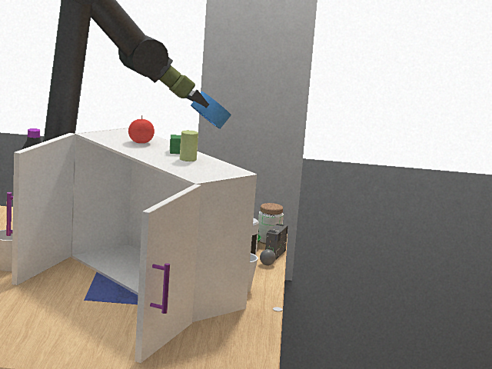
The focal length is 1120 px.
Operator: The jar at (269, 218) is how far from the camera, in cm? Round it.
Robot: 290 cm.
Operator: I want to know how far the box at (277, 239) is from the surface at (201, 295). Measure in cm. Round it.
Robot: 45 cm.
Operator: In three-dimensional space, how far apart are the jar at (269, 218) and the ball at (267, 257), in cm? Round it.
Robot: 17 cm.
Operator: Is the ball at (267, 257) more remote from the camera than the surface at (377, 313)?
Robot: No.
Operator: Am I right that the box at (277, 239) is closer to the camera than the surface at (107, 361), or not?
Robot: No.
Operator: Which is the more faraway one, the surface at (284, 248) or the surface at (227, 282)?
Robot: The surface at (284, 248).
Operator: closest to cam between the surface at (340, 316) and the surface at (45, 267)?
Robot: The surface at (45, 267).
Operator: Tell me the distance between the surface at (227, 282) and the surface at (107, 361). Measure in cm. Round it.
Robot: 37 cm.
